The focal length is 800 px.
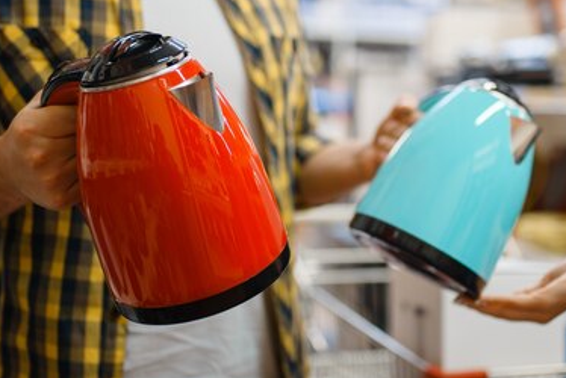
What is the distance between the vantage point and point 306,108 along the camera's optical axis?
1372 millimetres

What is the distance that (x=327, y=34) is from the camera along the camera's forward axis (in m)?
6.80

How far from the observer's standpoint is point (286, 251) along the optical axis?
83cm

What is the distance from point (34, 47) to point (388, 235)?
0.49 meters

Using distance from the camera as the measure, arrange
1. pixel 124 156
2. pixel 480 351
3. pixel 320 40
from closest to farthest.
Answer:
1. pixel 124 156
2. pixel 480 351
3. pixel 320 40

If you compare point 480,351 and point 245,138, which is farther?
point 480,351

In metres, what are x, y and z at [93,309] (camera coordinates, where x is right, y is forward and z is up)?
(-0.23, 1.02, -0.15)

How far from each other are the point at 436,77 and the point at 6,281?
112 inches

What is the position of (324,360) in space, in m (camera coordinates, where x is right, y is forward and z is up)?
(0.09, 1.79, -0.38)

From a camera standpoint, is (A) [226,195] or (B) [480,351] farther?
(B) [480,351]

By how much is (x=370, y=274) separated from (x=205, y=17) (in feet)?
4.19

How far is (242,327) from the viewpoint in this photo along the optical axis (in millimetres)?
1107

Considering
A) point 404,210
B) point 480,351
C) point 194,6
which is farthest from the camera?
point 480,351

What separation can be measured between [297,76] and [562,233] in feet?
5.62

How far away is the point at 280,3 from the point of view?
1285 millimetres

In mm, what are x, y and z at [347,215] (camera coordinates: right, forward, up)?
(167, 2082, -69)

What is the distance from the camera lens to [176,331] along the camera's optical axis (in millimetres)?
1061

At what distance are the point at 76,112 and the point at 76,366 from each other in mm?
378

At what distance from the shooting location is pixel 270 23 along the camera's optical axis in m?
1.21

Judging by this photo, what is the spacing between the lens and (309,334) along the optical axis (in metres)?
1.90

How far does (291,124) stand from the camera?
1216 millimetres

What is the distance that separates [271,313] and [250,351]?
61mm
